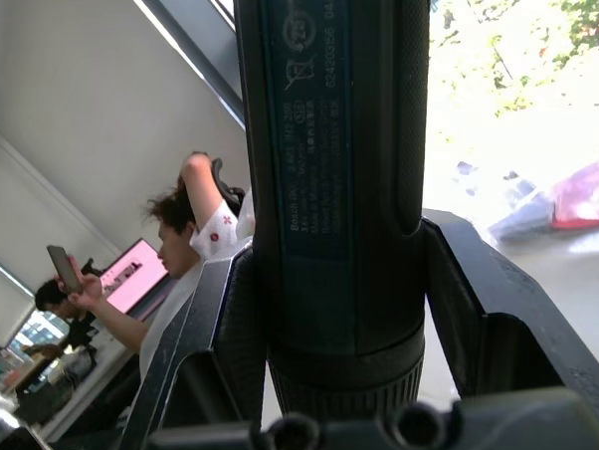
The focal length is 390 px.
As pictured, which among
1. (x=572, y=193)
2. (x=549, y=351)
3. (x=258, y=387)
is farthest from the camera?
(x=572, y=193)

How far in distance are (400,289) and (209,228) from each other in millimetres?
882

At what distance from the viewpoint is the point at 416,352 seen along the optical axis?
85 mm

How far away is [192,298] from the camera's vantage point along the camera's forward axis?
0.072 m

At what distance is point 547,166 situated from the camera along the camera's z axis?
37.8 cm

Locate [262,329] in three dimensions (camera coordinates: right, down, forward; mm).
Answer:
(-8, 22, 82)

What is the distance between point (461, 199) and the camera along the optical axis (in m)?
0.439

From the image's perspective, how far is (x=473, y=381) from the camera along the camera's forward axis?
63mm

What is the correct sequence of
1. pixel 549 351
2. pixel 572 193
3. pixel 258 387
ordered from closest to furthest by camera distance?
pixel 549 351 < pixel 258 387 < pixel 572 193

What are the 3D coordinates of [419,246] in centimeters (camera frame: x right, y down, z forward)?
(2.3, 0.4, 7.5)

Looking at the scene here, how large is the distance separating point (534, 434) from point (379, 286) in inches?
1.43

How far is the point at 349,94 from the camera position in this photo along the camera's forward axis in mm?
61

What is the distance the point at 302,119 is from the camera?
0.064m

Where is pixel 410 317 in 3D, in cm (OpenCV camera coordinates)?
(2.3, 1.9, 7.9)

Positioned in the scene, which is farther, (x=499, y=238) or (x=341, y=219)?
(x=499, y=238)

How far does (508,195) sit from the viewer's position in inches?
15.24

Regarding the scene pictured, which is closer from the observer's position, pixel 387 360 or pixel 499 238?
pixel 387 360

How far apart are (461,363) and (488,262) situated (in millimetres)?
18

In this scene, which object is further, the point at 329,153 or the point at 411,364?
the point at 411,364

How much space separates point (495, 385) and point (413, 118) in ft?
0.148

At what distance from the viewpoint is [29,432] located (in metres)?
0.179
